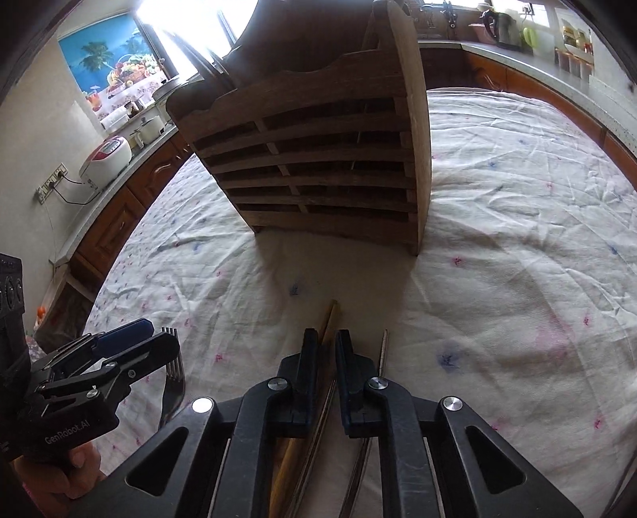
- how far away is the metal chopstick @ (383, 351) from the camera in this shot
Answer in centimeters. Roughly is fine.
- ~12 cm
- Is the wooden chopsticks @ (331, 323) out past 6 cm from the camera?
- Yep
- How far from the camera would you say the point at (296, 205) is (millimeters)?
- ~160 mm
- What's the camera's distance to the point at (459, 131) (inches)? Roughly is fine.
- ~8 in
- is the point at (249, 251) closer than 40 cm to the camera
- Yep
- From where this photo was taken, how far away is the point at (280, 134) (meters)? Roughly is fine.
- ~0.11 m
